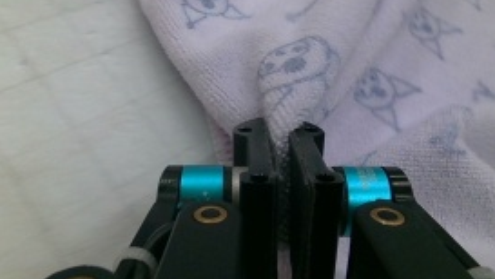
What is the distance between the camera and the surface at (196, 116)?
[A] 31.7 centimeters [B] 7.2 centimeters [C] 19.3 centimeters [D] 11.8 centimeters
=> D
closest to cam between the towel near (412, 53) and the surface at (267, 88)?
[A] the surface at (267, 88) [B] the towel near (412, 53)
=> A
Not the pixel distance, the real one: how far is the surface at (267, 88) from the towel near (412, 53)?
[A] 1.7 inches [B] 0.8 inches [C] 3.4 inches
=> C
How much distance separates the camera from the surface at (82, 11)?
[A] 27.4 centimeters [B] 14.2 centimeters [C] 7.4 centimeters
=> B
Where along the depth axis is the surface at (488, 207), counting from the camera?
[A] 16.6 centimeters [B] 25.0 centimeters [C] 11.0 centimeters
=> C
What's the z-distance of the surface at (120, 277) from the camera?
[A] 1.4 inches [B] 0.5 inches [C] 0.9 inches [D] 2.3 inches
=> D
